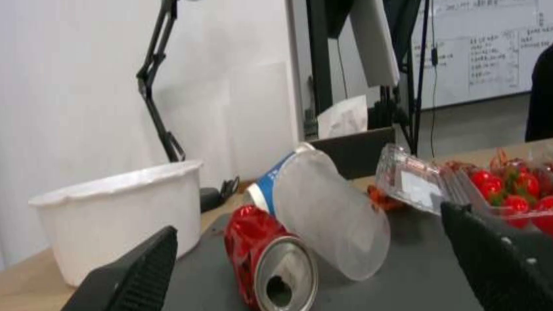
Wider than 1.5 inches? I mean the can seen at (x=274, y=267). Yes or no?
yes
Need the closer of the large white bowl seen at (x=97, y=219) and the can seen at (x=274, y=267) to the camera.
the can
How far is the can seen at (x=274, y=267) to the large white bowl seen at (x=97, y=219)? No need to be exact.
9 inches
